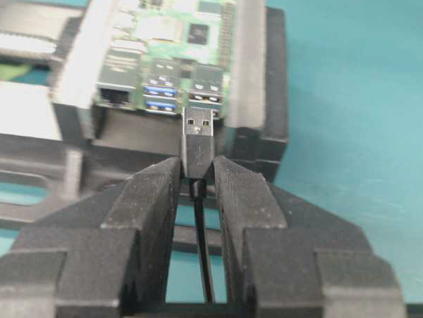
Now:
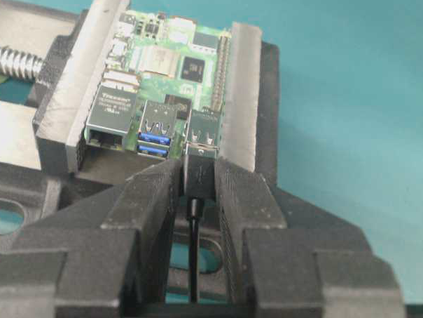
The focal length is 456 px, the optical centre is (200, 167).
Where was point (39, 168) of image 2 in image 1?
[59, 139]
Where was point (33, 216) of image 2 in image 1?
[57, 189]
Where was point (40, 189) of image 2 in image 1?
[62, 160]
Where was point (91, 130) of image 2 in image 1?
[101, 90]
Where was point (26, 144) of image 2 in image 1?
[47, 118]
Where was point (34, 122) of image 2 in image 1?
[49, 92]
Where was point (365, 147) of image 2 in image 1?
[385, 106]
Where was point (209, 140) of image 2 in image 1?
[215, 88]
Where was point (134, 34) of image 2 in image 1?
[139, 8]
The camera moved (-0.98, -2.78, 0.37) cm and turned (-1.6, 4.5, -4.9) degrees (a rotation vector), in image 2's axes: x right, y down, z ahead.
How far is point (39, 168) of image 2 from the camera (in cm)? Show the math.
Same point in image 1: (59, 139)
Lens distortion: small
With the camera's turn undone = (59, 139) rotated by (1.6, -4.5, 4.9) degrees = (22, 111)
Parallax in y = 111 − 168 = -57 px
Pixels from centre = 111 − 167 = -56 px
Depth = (focal length × move down − pixels from centre × move ahead) ÷ parallax = (456 × (-2.78) − (-56) × 0.37) ÷ (-57) = (-1267.68 − (-20.72)) ÷ (-57) = -1246.96 ÷ (-57) = 21.9 cm
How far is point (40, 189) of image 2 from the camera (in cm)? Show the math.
Same point in image 1: (62, 160)
Lens distortion: small
With the camera's turn undone = (62, 160) rotated by (1.6, -4.5, 4.9) degrees = (23, 133)
Parallax in y = 133 − 189 = -56 px
Pixels from centre = 133 − 167 = -34 px
Depth = (focal length × move down − pixels from centre × move ahead) ÷ parallax = (456 × (-2.78) − (-34) × 0.37) ÷ (-56) = (-1267.68 − (-12.58)) ÷ (-56) = -1255.1 ÷ (-56) = 22.4 cm
